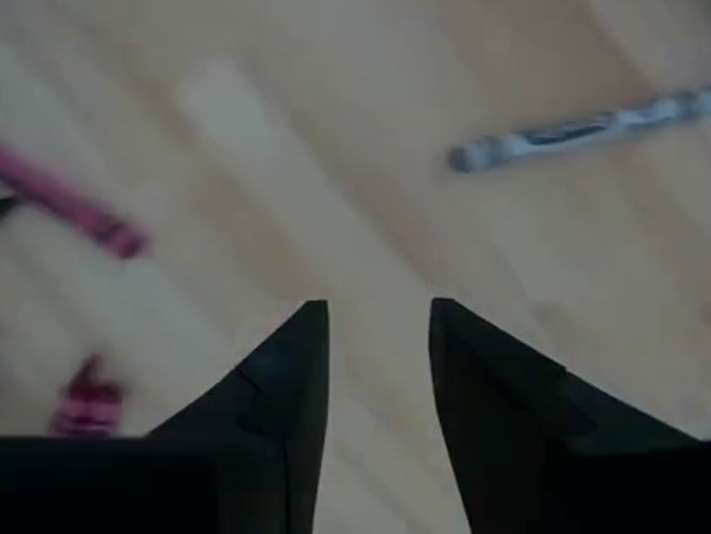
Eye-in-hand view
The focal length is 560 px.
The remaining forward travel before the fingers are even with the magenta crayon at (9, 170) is 0.065 m.
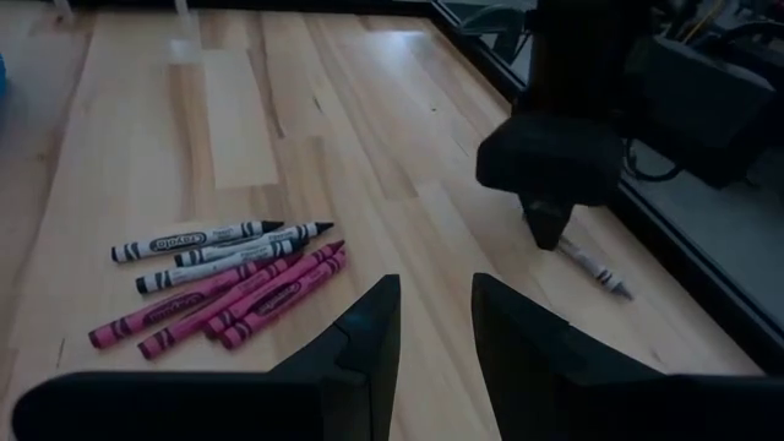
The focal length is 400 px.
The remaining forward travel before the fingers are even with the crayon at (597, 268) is 0.150 m.
